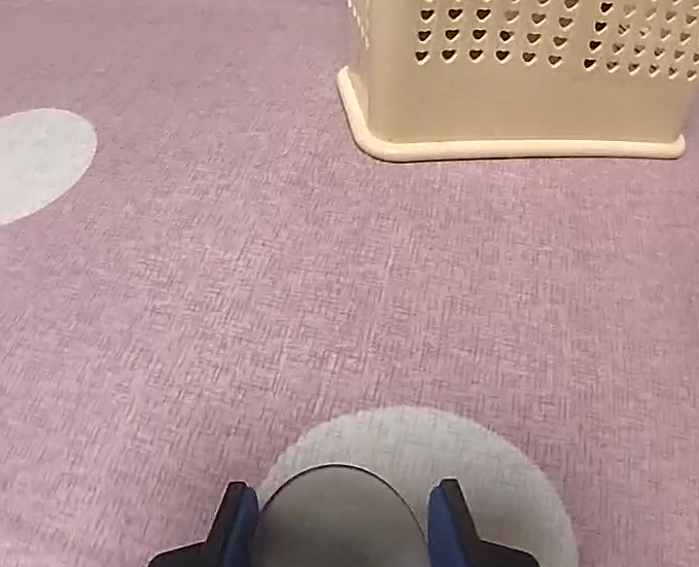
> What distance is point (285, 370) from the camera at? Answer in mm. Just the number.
149
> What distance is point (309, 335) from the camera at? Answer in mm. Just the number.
157
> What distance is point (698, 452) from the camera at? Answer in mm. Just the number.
138
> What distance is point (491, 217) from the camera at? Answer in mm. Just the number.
190
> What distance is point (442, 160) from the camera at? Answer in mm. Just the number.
207
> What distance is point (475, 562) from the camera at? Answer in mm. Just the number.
90
